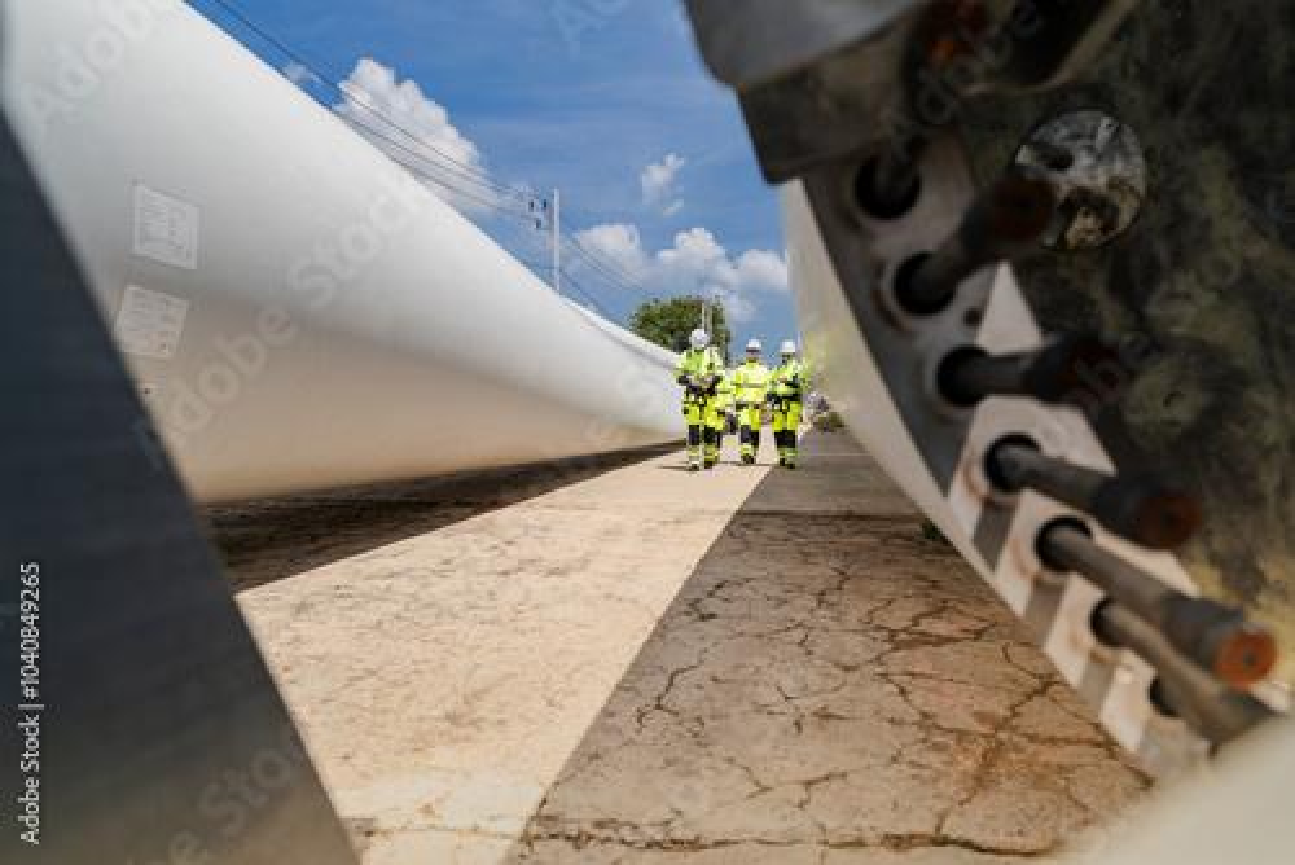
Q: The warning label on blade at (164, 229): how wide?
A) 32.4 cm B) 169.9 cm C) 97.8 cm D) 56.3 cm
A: A
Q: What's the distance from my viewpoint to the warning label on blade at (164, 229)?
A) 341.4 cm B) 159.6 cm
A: A
